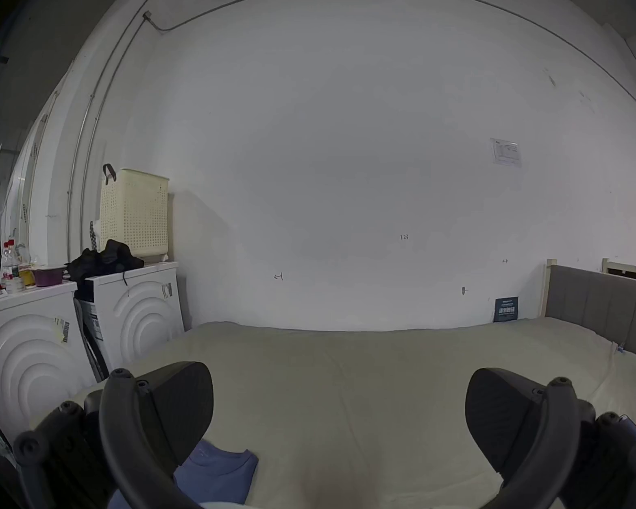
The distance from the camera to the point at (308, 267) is 118.2 centimetres.
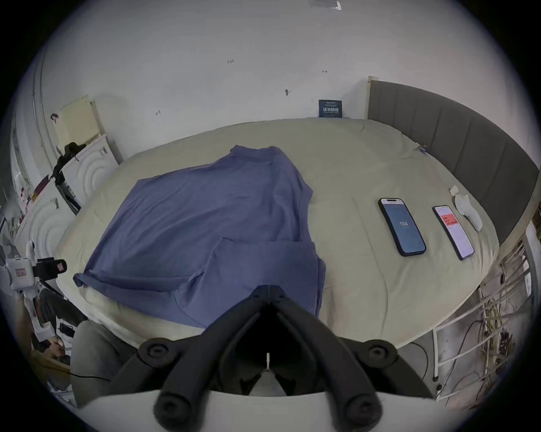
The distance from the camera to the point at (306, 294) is 19.4 centimetres.
